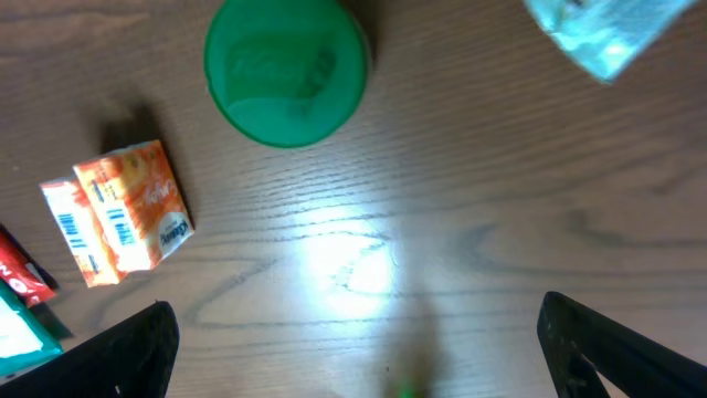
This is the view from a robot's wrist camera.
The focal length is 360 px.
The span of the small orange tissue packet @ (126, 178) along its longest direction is 74 mm.
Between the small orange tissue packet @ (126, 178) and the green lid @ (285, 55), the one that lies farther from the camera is the small orange tissue packet.
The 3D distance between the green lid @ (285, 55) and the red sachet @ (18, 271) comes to 316 mm.
